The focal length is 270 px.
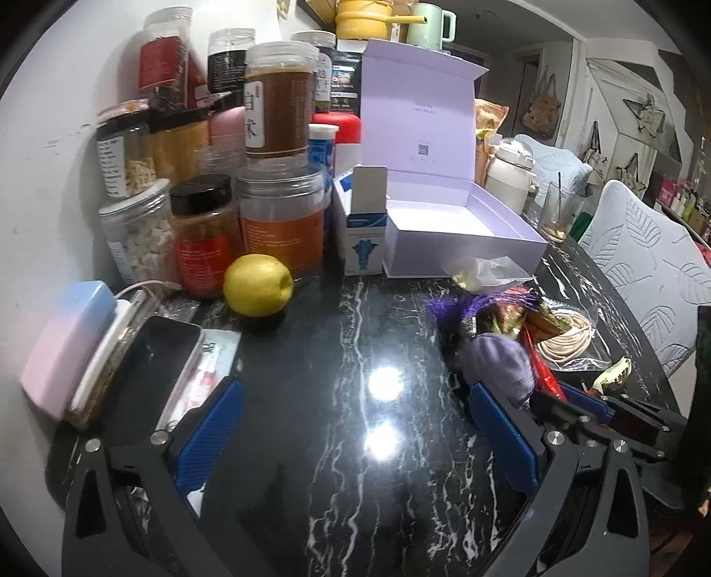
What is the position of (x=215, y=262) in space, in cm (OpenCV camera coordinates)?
(-12.4, -3.4, 22.0)

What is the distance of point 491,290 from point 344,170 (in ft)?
0.729

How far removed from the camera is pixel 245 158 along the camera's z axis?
0.225 m

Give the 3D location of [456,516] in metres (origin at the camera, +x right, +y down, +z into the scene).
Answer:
(0.064, 0.135, 0.122)

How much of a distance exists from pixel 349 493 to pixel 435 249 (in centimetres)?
23.6

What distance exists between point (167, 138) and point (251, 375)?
0.250 metres

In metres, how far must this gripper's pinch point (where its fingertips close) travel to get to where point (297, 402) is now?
0.071

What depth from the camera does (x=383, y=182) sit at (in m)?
0.222

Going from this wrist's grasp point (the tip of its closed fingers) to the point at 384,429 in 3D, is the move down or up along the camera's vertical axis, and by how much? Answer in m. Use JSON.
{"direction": "down", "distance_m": 0.052}

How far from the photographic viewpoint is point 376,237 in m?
0.261

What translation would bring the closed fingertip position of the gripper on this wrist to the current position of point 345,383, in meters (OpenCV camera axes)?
(-0.006, 0.026, 0.063)

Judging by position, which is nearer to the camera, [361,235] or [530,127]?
[361,235]

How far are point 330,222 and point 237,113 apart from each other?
0.591ft

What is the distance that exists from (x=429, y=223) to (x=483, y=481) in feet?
1.164

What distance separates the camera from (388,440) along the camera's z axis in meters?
0.163

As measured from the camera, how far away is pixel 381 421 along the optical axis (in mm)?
173

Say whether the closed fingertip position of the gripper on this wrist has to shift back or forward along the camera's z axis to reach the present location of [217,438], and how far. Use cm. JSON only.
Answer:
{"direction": "back", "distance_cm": 5.1}

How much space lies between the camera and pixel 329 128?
0.230m

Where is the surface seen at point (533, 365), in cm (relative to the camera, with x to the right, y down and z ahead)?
(13.3, 4.8, 16.7)

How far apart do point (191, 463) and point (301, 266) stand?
0.211 metres

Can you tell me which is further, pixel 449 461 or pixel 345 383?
pixel 345 383

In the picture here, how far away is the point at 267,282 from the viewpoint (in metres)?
0.206

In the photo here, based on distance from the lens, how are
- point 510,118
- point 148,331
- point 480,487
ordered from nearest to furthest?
1. point 480,487
2. point 148,331
3. point 510,118

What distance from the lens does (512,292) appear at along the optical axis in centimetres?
21.0

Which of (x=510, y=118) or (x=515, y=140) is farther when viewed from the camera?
(x=510, y=118)

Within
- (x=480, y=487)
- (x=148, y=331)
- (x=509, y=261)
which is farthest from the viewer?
(x=509, y=261)

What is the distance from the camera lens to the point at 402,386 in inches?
7.69
